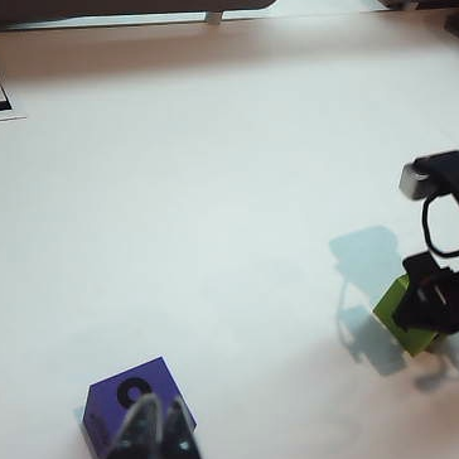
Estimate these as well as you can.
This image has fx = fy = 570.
(1) What lateral correction lines the TCP up with the purple block near x=111, y=396?
Solution: 59 mm left
(2) The distance from the gripper fingertips to the green block near x=414, y=339 is what?
Solution: 439 mm
(3) How far ahead of the fingertips, in the direction they point, is the purple block near x=111, y=396?
Solution: 185 mm
